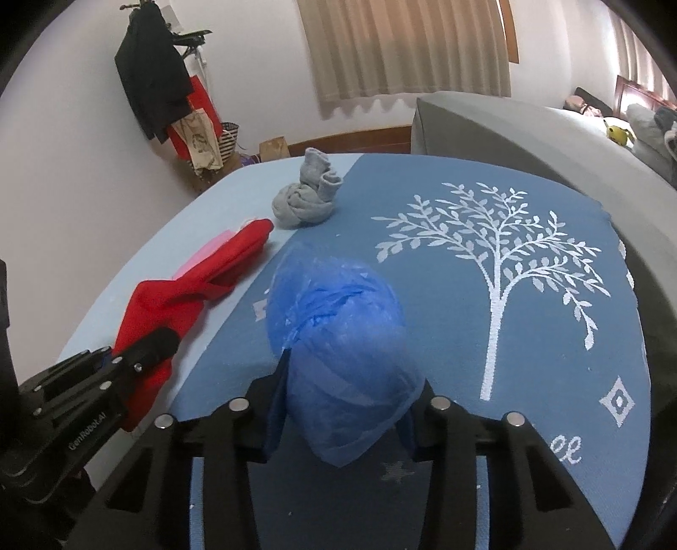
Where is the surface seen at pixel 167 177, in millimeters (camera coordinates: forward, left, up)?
(1179, 1006, 650)

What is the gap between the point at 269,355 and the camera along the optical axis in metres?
0.148

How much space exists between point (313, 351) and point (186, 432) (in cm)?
5.6

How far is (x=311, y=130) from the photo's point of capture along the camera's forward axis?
177.3cm

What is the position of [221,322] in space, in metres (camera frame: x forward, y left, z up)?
(0.175, 0.086, -0.025)

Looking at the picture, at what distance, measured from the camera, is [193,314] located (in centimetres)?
16.2

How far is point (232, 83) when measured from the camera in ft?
4.518

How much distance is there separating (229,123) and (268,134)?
47.9cm

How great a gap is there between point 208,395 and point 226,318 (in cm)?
5.9

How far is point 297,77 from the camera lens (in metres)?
1.420

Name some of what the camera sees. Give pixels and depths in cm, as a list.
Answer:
- crumpled blue plastic bag (339,313): 10.9 cm

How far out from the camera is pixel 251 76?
1368 mm

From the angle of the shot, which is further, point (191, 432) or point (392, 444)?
point (392, 444)

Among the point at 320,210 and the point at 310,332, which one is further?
the point at 320,210

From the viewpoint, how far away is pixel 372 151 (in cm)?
187.9

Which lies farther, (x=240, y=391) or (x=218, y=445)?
(x=240, y=391)

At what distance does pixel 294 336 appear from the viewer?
0.115 metres

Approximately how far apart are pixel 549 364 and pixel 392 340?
100 millimetres
